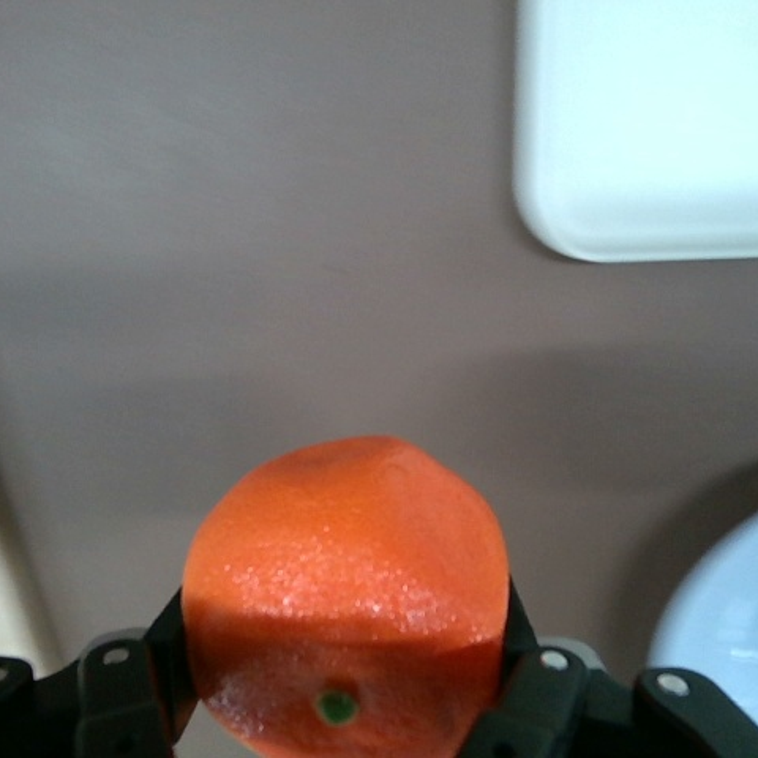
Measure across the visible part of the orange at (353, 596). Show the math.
Actual size ~ 6.6 cm
Edges: (183, 596), (507, 596)
Apparent size = 507 - 183 = 324 px
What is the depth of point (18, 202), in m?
0.279
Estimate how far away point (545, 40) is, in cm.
24.1
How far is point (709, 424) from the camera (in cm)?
29.0
